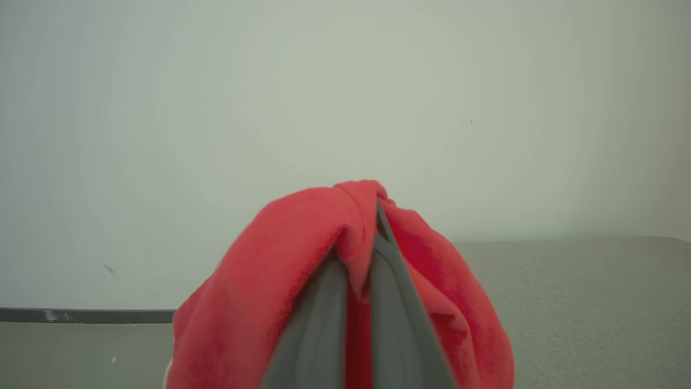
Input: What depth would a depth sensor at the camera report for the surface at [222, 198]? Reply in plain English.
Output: Estimated at 56.1 centimetres.
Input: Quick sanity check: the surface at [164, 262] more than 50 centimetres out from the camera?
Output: yes
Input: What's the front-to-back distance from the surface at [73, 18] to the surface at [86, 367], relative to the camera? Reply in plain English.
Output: My estimate is 16.7 centimetres.
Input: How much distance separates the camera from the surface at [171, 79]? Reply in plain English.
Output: Roughly 45.3 centimetres from the viewpoint.
